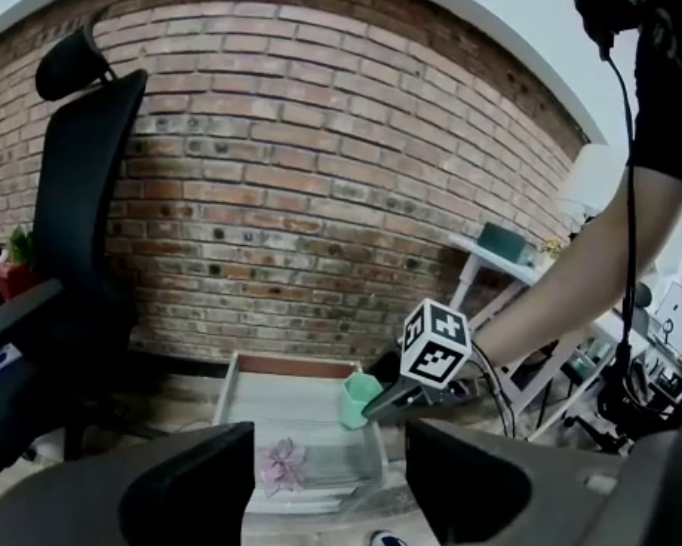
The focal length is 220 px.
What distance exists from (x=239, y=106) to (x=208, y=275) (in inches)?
19.70

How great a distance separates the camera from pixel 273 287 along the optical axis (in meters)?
0.729

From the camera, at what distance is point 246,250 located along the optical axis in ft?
2.173

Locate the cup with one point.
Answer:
[358,399]

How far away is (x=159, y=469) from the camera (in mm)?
32

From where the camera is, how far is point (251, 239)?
65.4 cm

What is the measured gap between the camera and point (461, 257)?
0.832m

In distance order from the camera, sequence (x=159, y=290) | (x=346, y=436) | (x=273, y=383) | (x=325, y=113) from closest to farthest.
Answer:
(x=346, y=436) < (x=273, y=383) < (x=325, y=113) < (x=159, y=290)

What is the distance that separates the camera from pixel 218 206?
0.598 m

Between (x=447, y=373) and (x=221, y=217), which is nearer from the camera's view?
(x=447, y=373)

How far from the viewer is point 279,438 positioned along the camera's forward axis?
37.5 centimetres

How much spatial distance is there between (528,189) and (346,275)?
32.81 inches

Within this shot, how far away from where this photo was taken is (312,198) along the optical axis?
2.117 feet

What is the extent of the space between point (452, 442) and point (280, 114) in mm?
706

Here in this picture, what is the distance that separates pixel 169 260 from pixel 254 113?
0.497m

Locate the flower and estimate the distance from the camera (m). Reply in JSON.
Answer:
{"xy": [282, 463], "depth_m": 0.281}

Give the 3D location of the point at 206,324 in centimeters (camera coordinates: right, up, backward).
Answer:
(-48.8, -17.5, -72.9)

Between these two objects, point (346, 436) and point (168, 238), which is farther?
point (168, 238)

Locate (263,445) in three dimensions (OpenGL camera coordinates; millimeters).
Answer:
(-155, -337, -352)
